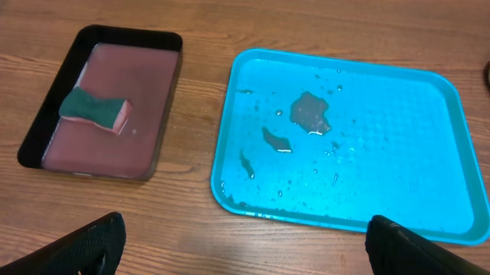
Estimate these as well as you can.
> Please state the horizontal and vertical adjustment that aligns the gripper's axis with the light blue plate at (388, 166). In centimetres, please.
22.8 centimetres right / 14.3 centimetres down.
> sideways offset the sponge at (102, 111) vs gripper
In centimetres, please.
21.7 centimetres left.
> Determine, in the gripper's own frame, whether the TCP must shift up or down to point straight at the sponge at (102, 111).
Down.
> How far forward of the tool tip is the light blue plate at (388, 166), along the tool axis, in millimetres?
Around 264 millimetres.
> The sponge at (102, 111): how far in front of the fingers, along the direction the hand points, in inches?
Around 11.2 inches.
